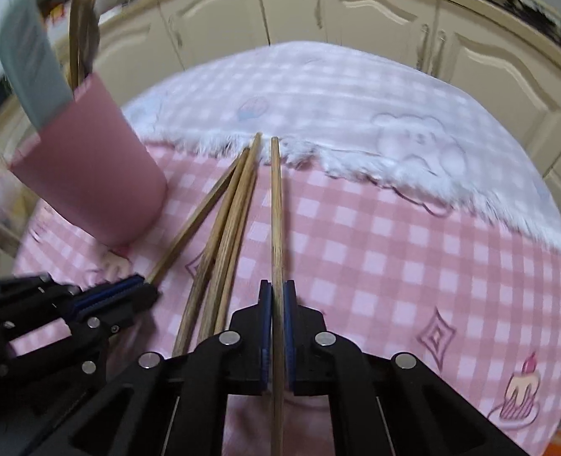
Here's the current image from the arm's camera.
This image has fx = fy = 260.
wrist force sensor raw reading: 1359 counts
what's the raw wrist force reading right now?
1359 counts
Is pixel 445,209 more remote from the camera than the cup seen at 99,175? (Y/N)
Y
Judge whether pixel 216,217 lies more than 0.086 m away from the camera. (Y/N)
Y
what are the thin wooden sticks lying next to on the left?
a pink cup-like container
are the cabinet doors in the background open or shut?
The cabinet doors that can be seen are shut.
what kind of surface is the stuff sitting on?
a pink and white checkered cloth
